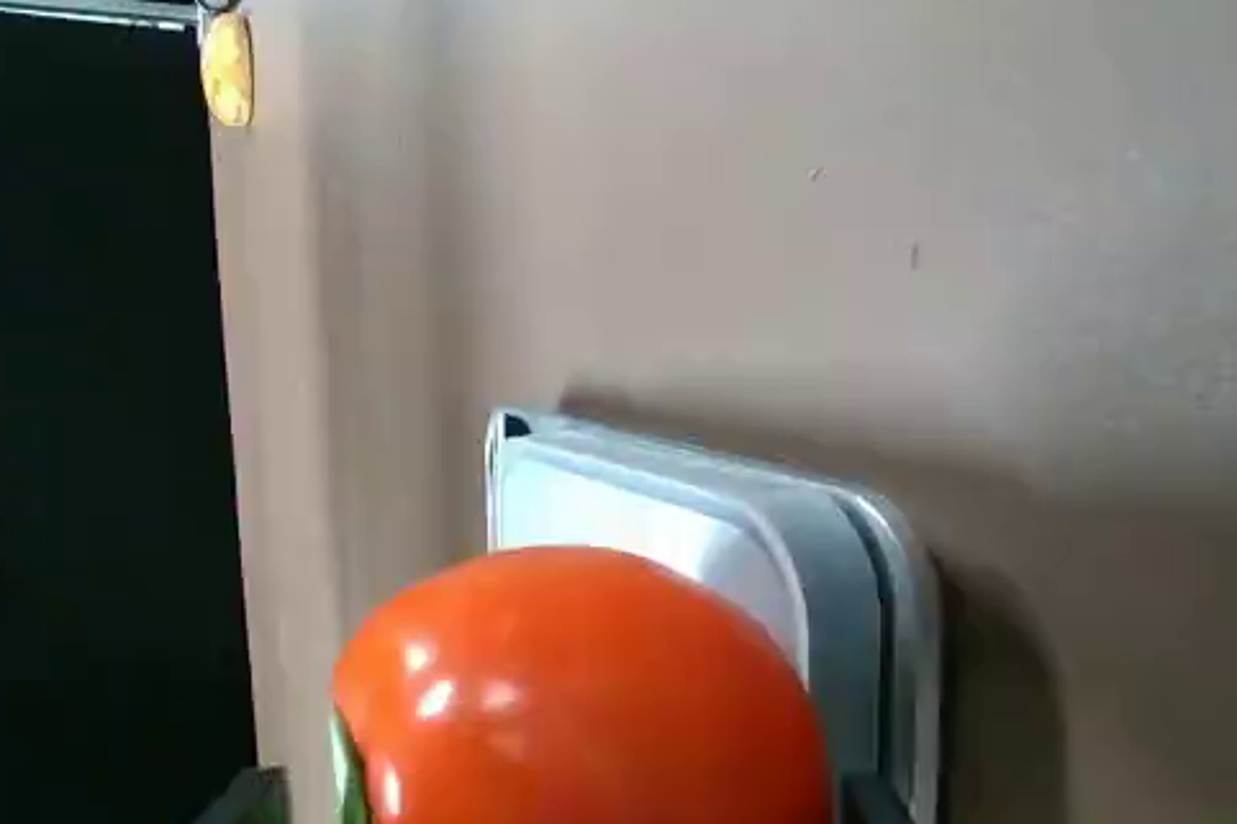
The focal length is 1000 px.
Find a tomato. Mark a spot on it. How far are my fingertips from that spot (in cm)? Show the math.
Where the fingertips would meet: at (569, 786), depth ≈ 15.6 cm
Tomato: at (588, 743), depth ≈ 11.1 cm
Forward = object depth - fingertip depth = 11.1 - 15.6 = -4.5 cm
Right of the fingertips ≈ 0.5 cm
Down from the fingertips ≈ -2.0 cm
Straight-line distance = √(forward² + right² + down²) = √((-4.5)² + 0.5² + (-2.0)²) = 4.9 cm
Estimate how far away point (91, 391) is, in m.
1.016
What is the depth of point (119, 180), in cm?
102.0
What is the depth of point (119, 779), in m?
1.059
